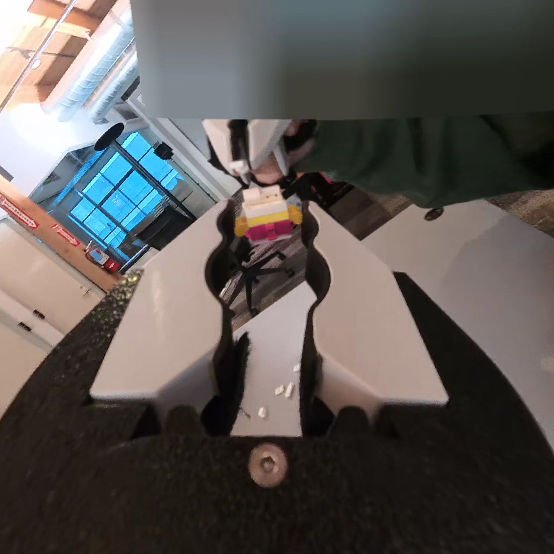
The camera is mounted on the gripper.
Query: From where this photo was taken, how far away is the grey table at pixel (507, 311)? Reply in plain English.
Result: The grey table at pixel (507, 311) sits 36.5 centimetres from the camera.
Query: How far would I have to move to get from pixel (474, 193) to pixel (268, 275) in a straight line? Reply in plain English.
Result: The Euclidean distance from pixel (474, 193) to pixel (268, 275) measures 246.5 centimetres.
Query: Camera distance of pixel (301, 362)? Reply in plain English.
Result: Pixel (301, 362) is at a depth of 53.6 centimetres.
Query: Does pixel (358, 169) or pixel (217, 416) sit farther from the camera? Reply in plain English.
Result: For pixel (358, 169) versus pixel (217, 416), the deeper object is pixel (217, 416).
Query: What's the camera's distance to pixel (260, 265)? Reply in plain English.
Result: From where the picture was taken, pixel (260, 265) is about 263.4 centimetres away.
